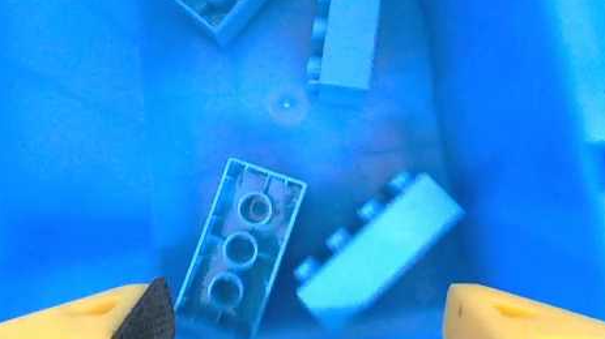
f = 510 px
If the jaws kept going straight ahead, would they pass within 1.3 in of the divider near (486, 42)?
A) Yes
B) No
B
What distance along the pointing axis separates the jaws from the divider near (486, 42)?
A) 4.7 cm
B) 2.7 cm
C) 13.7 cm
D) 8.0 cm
D
